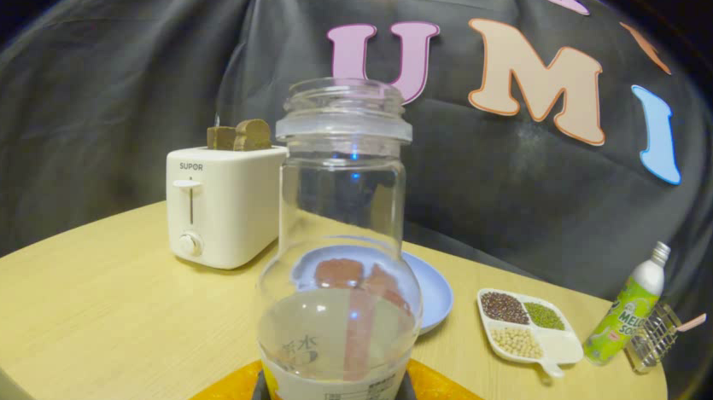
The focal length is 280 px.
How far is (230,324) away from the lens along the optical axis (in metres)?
0.223

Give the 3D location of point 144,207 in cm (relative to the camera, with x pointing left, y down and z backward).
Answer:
(49.4, -0.7, -52.4)

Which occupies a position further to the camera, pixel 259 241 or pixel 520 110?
pixel 520 110

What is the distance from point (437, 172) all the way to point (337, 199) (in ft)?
1.915

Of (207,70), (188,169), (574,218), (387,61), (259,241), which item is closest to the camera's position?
(188,169)

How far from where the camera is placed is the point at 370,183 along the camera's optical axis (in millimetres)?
82

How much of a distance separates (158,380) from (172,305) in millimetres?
114

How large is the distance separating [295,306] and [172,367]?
18.8 centimetres

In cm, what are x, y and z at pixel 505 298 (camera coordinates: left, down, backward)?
(-20.7, 14.1, -32.1)

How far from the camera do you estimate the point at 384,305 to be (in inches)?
3.16

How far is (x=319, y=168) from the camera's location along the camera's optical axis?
0.265 feet

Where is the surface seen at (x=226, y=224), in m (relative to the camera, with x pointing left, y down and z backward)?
(0.153, 0.029, -0.304)

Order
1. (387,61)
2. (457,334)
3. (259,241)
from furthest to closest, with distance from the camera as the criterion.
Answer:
(387,61)
(259,241)
(457,334)

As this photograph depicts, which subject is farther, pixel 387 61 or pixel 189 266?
pixel 387 61

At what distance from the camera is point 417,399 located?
3.22 inches

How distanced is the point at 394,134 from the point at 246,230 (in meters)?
0.291

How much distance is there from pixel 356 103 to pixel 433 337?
268mm

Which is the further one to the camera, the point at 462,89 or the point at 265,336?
the point at 462,89

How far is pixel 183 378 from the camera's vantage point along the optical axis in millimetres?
142

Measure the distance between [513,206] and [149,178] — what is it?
94.0 centimetres

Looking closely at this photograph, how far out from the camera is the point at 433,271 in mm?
334

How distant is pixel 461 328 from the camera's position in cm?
26.5

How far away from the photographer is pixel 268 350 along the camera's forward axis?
7.8cm
